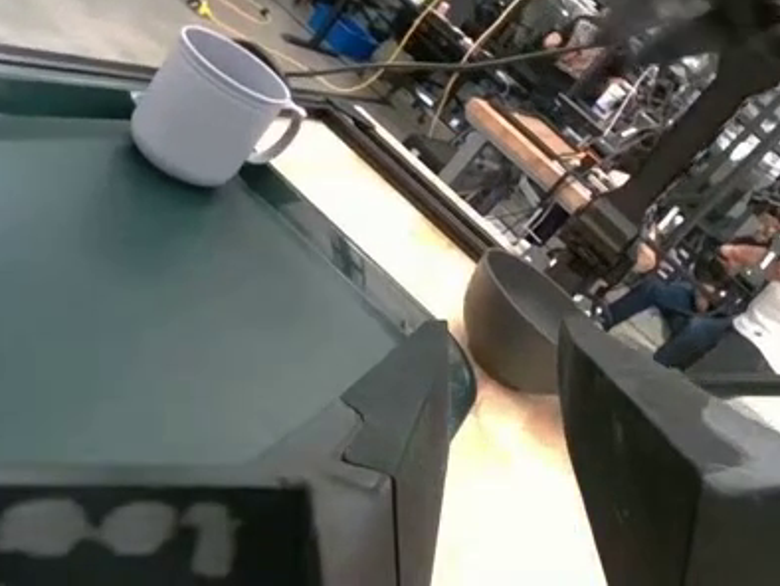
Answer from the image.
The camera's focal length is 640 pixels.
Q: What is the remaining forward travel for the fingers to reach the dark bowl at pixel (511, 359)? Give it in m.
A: 0.370 m
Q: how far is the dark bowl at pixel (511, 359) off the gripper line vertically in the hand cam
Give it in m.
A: 0.223 m down
